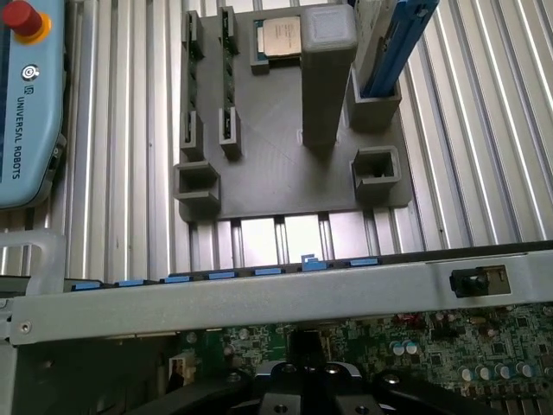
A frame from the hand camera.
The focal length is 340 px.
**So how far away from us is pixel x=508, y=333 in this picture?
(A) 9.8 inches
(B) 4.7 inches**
A

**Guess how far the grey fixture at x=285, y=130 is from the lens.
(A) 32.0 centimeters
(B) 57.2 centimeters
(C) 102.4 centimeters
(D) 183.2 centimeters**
A

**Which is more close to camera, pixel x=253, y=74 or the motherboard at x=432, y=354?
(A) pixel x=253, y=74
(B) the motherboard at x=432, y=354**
B

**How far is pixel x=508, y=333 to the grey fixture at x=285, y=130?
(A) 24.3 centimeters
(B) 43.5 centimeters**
A

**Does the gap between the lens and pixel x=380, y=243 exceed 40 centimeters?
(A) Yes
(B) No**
B

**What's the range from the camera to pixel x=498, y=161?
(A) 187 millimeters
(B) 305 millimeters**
B

